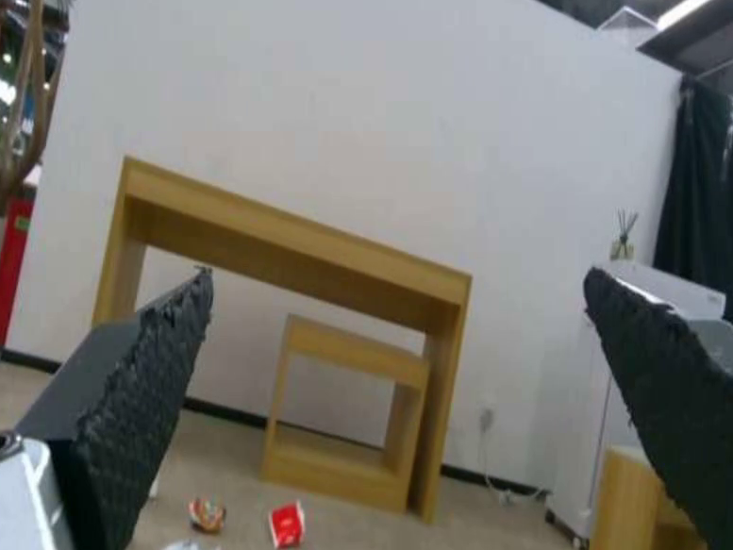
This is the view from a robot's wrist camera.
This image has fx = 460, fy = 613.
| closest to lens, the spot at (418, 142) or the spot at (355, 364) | The spot at (355, 364) |
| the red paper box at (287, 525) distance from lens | 1.3 m |
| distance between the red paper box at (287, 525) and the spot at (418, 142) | 1.5 m |
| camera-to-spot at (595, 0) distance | 4.7 m |
